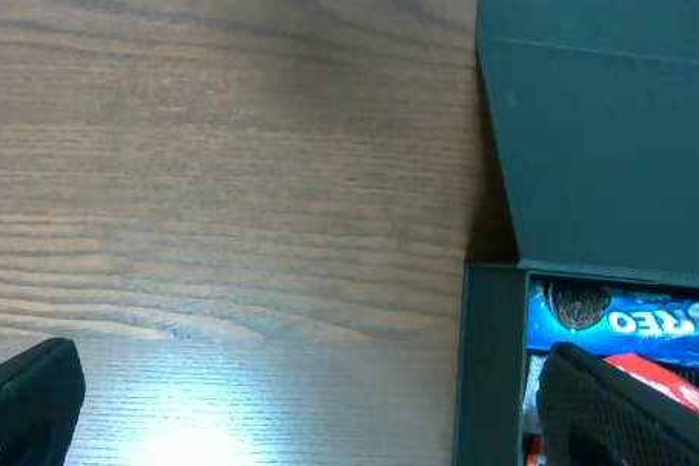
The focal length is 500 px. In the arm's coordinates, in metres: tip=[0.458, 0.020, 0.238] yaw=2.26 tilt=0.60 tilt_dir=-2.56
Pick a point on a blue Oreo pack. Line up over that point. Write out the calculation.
Blue Oreo pack: pixel (682, 332)
Going straight down, the gripper lands at: (278, 291)
Offset right in the image ~ 0.247 m
Offset up in the image ~ -0.022 m
Image right, in the arm's axes = (cos(yaw), sin(yaw)) = (cos(2.26), sin(2.26)) = (-0.636, 0.772)
Image up, in the arm's axes = (-sin(yaw), cos(yaw)) = (-0.772, -0.636)
Move = offset right * image right + offset up * image up = 0.247 * (-0.636, 0.772) + (-0.022) * (-0.772, -0.636) = (-0.140, 0.205) m
Goal = tip + move = (0.458, 0.020) + (-0.140, 0.205) = (0.318, 0.225) m
Length of the move = sqrt((-0.140)**2 + 0.205**2) = 0.248 m
Lined up to begin with (within 0.02 m)? 0.248 >= 0.02, so no
